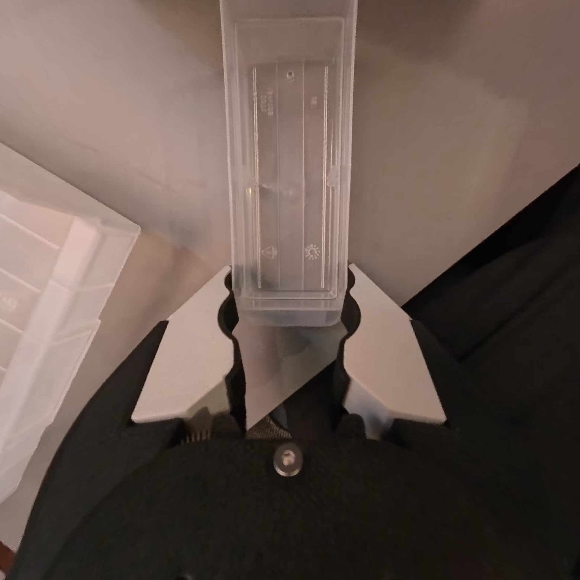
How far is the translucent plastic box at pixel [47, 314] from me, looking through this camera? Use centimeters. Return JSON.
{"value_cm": 11.6}
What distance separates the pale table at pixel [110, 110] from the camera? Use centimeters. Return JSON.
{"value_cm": 14.8}
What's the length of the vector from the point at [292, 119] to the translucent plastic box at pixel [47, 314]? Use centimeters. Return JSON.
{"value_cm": 16.3}
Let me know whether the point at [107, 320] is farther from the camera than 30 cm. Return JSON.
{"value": false}
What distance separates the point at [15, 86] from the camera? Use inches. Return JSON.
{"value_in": 5.8}
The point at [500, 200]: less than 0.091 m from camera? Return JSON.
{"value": false}
